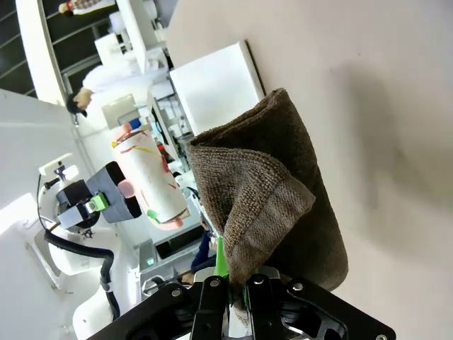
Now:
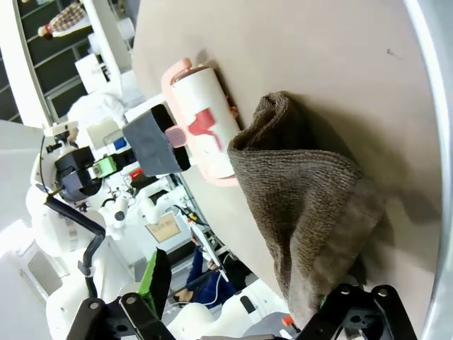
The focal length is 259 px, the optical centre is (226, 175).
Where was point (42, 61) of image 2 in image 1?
[61, 39]
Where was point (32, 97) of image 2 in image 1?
[49, 74]
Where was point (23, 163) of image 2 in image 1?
[35, 138]
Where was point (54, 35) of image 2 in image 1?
[75, 12]
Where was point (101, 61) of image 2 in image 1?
[121, 41]
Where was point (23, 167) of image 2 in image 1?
[35, 141]
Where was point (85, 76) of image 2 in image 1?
[103, 56]
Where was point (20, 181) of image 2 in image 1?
[32, 155]
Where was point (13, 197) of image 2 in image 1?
[23, 170]
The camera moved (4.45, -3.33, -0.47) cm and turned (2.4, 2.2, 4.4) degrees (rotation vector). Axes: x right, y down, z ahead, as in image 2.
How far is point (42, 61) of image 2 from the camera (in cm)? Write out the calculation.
In image 1: (61, 39)
Lens distortion: too large to triangulate
Estimated depth ≈ 420.4 cm
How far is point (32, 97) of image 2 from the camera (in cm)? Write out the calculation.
In image 1: (49, 74)
Lens distortion: too large to triangulate
Estimated depth ≈ 410.1 cm
